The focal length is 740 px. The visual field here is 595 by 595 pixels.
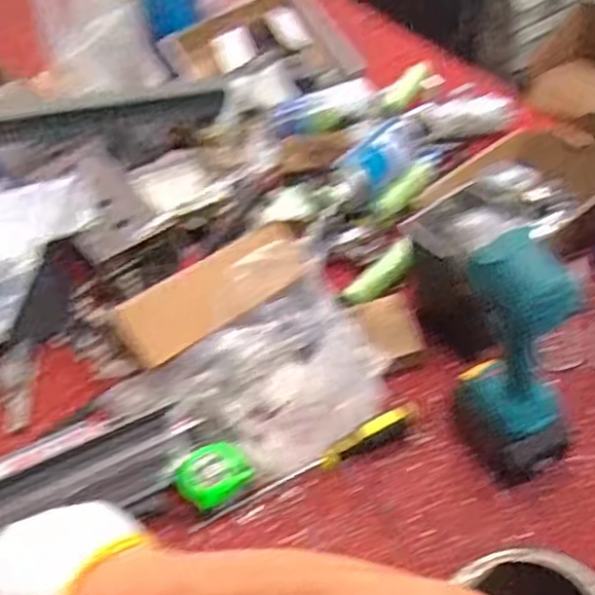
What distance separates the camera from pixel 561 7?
173.2 centimetres

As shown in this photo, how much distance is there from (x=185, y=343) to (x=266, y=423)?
0.12m

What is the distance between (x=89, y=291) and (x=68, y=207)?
0.316 feet

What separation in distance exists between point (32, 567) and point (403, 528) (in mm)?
331

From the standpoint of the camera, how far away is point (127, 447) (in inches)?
28.84

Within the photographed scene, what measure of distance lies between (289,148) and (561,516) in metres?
0.57

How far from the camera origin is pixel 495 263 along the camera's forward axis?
547 millimetres

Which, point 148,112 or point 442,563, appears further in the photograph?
point 148,112

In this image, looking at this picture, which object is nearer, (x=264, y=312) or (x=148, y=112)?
(x=264, y=312)

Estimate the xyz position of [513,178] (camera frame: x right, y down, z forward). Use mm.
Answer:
(258, -139, 891)

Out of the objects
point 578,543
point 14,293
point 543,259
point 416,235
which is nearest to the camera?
point 543,259

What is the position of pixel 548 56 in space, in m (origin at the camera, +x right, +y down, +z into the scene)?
(0.572, -0.535, 1.730)

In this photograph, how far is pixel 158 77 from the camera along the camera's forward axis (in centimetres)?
107.0

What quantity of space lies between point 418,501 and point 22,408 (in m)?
0.44

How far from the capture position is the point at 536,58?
69.54 inches

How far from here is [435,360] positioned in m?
0.78

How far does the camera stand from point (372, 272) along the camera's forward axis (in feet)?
2.77

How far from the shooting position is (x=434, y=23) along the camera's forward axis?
1915 mm

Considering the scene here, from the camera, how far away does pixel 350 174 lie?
0.87 metres

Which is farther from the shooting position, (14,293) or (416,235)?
(14,293)

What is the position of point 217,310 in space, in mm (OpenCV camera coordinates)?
(-79, 18, 780)

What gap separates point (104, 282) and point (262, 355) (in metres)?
0.24

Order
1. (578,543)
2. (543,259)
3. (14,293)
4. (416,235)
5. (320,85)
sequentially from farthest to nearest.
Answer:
(320,85) > (14,293) > (416,235) > (578,543) > (543,259)
